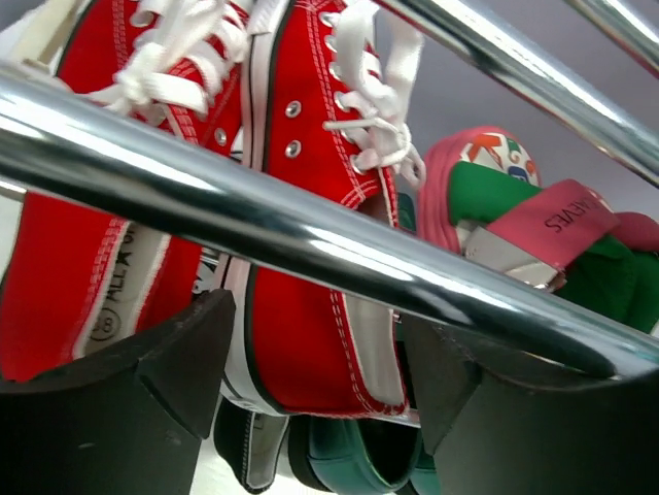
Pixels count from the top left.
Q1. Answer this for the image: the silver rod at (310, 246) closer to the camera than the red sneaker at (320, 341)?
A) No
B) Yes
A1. B

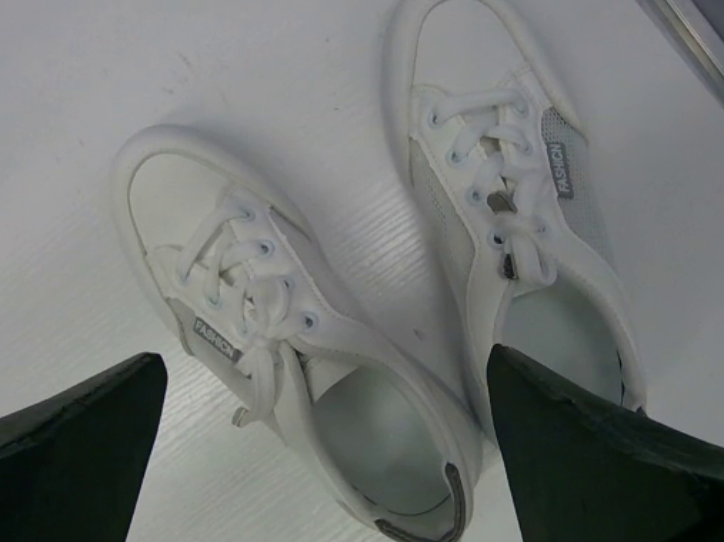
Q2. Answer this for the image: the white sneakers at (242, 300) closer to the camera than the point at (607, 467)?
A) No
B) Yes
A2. A

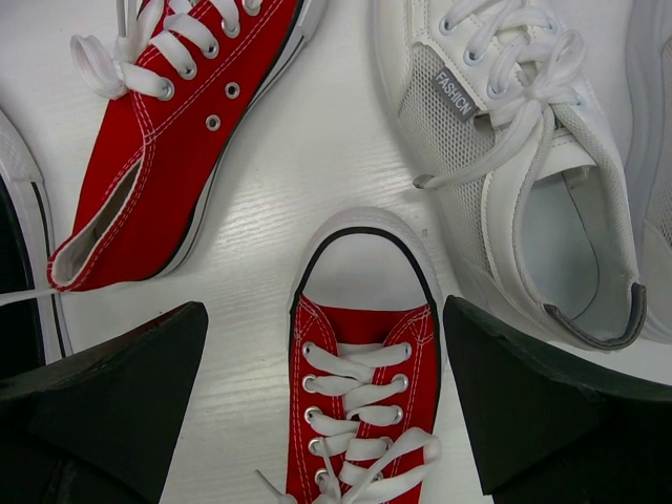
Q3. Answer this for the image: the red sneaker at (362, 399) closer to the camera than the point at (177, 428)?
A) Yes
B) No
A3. B

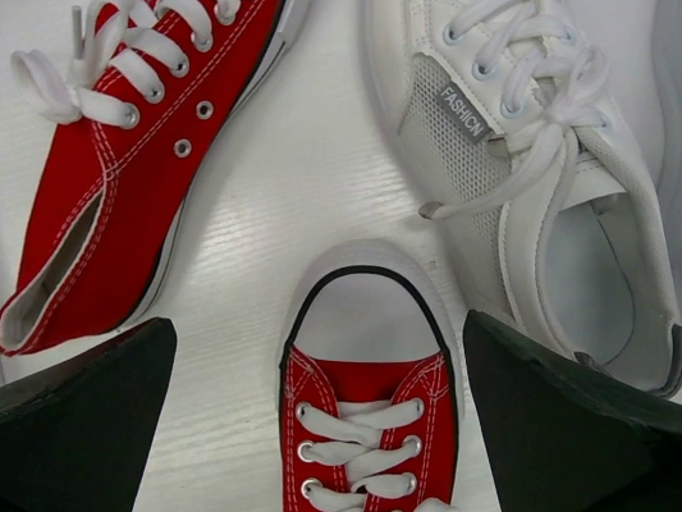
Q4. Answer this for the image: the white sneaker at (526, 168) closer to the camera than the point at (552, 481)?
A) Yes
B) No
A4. B

